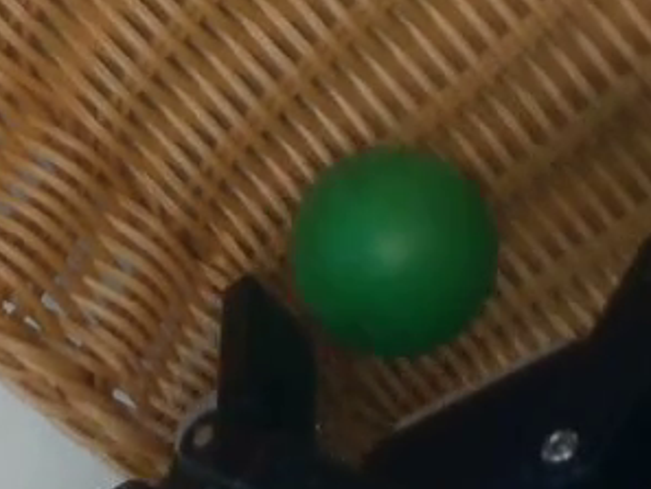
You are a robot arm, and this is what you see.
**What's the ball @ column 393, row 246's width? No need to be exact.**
Around 4 cm across.

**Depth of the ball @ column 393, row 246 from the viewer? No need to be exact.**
I'd say 27 cm.

